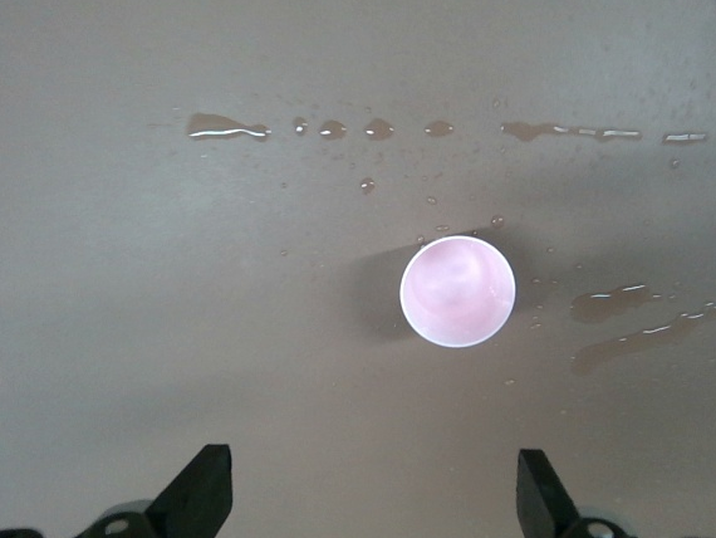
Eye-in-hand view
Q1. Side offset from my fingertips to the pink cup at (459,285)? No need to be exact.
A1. It's 5 centimetres right.

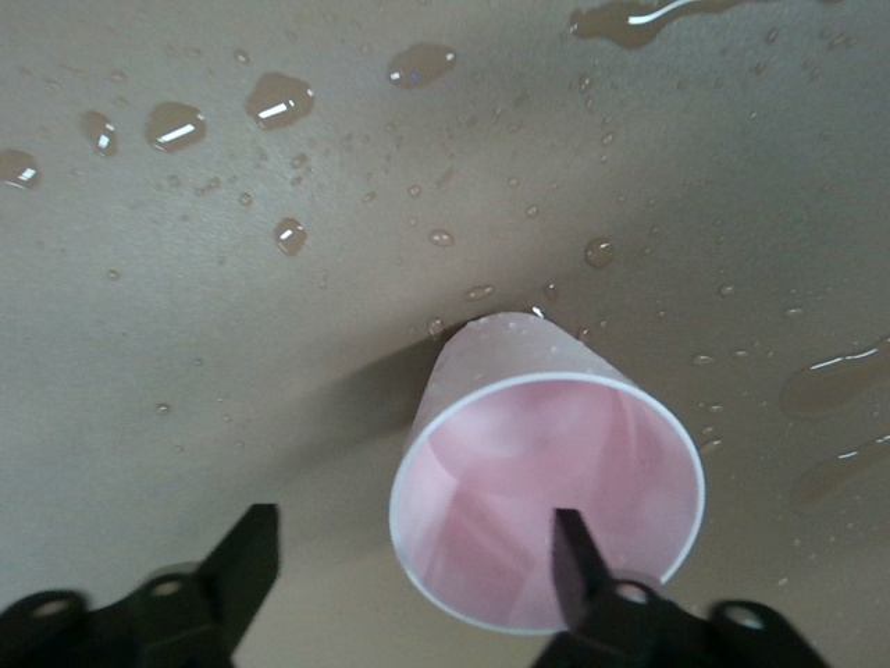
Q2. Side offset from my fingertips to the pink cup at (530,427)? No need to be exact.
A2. It's 4 centimetres right.

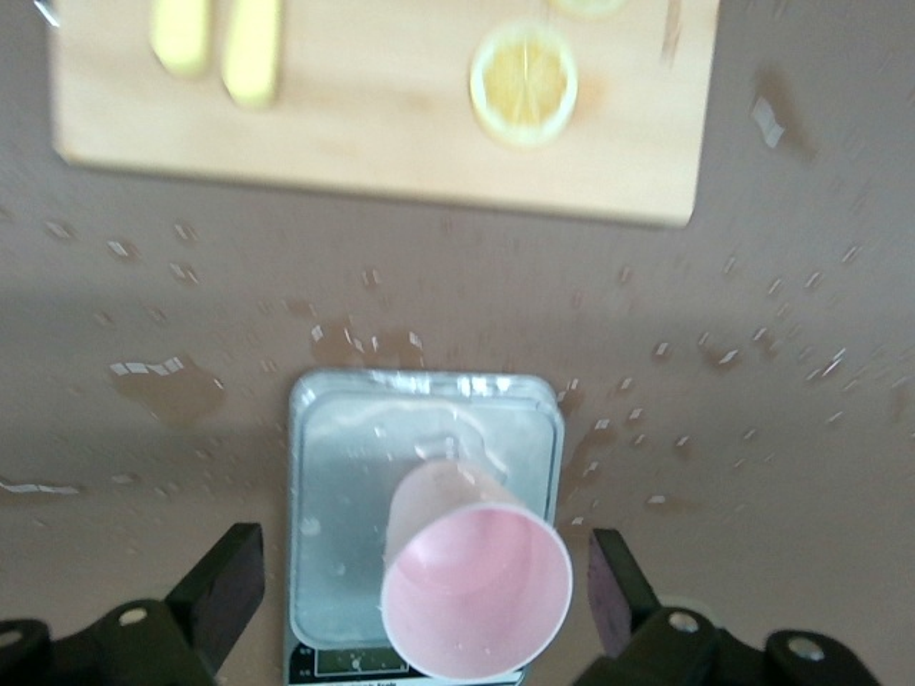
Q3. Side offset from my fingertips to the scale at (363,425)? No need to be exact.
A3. It's 4 centimetres left.

